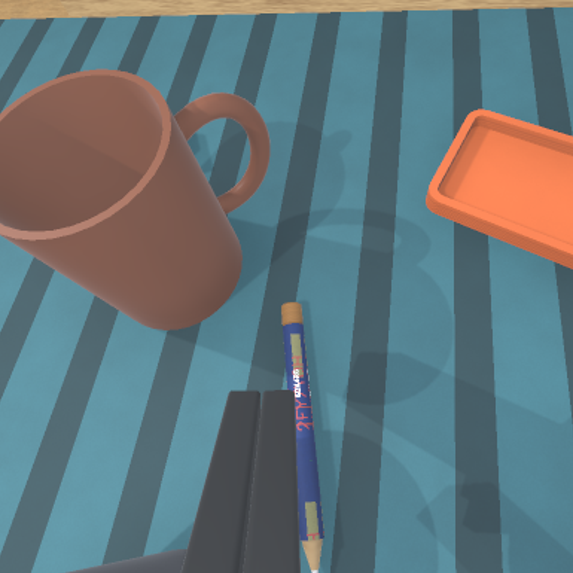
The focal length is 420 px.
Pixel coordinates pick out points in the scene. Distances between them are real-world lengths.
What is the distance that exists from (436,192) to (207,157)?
14.2cm

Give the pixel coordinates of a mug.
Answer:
(91, 165)

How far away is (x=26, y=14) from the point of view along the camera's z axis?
1.851 m

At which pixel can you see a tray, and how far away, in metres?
(546,192), 0.220 metres

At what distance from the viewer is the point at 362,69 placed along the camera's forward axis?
27.5 cm

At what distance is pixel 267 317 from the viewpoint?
0.220 m

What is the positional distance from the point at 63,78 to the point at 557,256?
0.764 ft

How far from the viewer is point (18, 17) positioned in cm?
185.0

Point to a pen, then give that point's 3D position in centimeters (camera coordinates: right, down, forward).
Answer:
(304, 435), at (0.8, 6.4, 18.7)

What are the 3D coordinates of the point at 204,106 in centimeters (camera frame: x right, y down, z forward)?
(-3.2, -7.1, 16.2)

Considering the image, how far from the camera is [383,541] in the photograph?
0.584 ft

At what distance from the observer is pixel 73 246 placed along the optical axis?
0.137 meters

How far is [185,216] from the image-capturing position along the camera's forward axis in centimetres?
16.0

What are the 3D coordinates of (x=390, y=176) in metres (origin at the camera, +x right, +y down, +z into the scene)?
(0.061, -0.065, 0.241)

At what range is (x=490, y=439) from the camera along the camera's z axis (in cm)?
18.5
